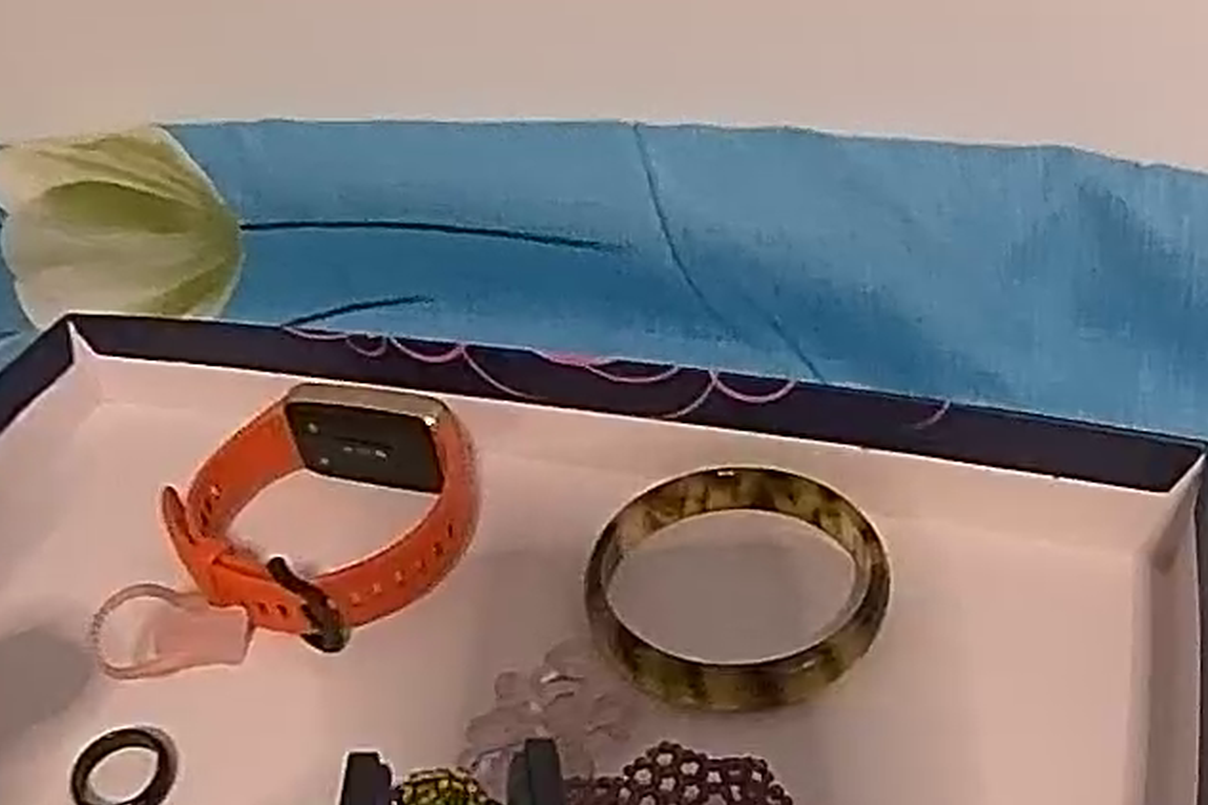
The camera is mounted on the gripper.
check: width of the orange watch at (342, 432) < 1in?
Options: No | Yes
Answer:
No
